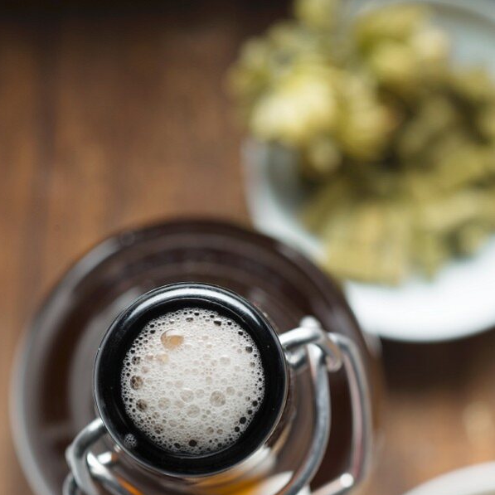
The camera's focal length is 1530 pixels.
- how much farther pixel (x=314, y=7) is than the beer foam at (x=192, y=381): 4.0 inches
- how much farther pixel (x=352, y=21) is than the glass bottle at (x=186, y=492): 3.6 inches
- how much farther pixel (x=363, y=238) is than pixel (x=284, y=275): 2.3 inches
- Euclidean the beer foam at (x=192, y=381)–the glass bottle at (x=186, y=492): 0.9 inches
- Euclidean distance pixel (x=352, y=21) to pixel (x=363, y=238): 1.8 inches
